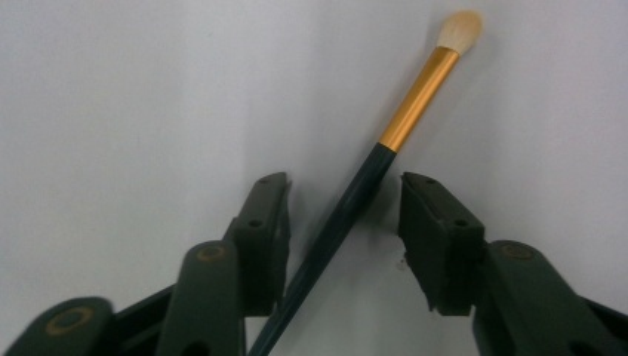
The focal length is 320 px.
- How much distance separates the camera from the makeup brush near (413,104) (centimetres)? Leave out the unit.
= 10.1
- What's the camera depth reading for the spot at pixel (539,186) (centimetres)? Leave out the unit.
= 11.1
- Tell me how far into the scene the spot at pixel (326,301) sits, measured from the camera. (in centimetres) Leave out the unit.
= 11.2
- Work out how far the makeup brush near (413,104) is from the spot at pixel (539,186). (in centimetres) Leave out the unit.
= 5.4
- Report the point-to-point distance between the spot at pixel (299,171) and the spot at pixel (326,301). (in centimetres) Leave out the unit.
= 4.6
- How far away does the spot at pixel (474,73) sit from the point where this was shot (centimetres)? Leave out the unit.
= 10.6
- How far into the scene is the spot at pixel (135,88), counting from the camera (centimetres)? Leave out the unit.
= 10.4
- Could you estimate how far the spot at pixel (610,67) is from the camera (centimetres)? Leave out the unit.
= 10.8
